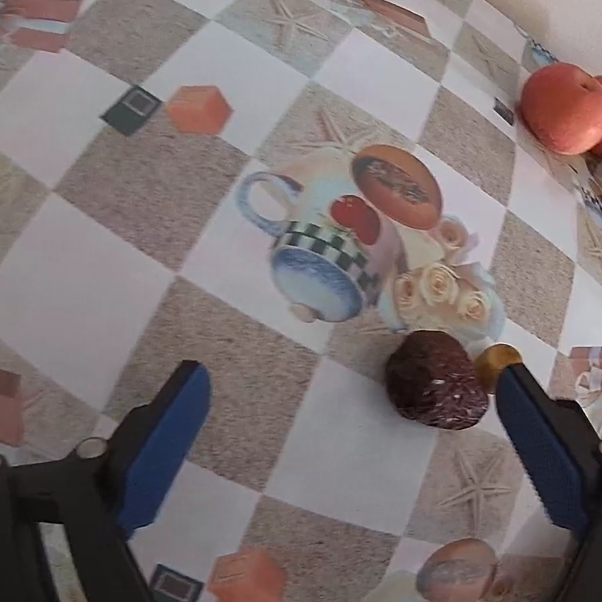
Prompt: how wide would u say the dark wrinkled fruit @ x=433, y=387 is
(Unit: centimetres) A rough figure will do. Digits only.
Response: 4

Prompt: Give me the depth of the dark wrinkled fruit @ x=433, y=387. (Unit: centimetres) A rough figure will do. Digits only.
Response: 14

